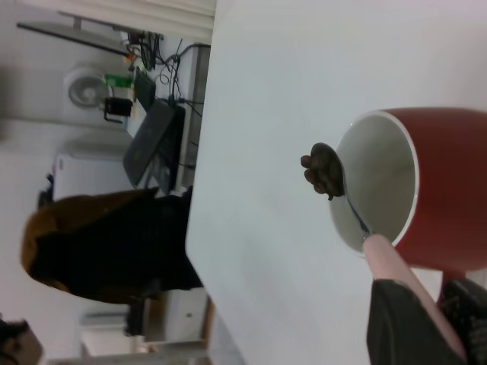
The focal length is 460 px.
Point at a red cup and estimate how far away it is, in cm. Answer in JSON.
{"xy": [386, 151], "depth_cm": 26.5}
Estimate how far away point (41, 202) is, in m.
3.06
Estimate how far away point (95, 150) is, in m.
3.07
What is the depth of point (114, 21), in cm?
80.9
